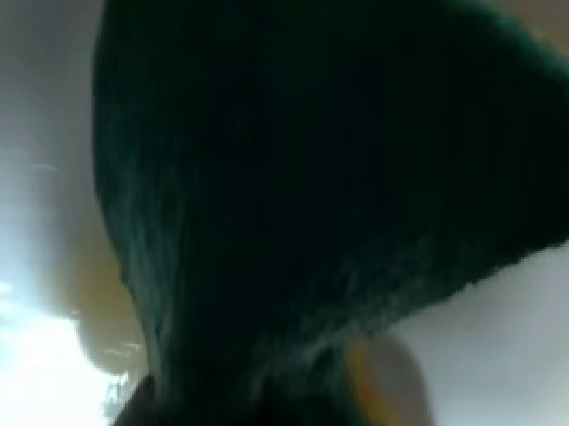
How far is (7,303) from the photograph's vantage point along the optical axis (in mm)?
114

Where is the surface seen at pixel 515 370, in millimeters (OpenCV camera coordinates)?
(42, 29, 137)

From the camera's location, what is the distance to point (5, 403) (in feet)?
0.390

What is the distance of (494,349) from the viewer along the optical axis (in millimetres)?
135

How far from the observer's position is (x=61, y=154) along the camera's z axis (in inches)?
4.29

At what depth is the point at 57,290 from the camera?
115 mm

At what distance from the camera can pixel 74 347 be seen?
0.119m

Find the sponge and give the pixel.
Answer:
[353,102]

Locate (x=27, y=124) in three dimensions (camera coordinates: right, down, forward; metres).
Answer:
(-0.041, -0.014, 0.107)

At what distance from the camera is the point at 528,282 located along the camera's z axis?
0.131 metres

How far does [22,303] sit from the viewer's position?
115 millimetres
